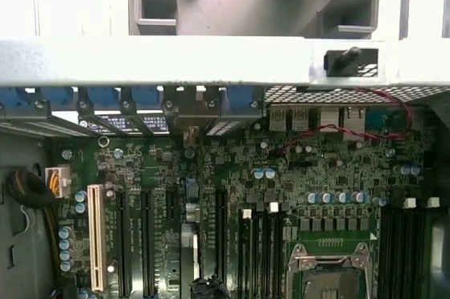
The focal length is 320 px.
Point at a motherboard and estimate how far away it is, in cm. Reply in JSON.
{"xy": [266, 215], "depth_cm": 26.4}
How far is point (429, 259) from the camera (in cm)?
27.8
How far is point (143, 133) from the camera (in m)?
0.239
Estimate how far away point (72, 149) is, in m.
0.258
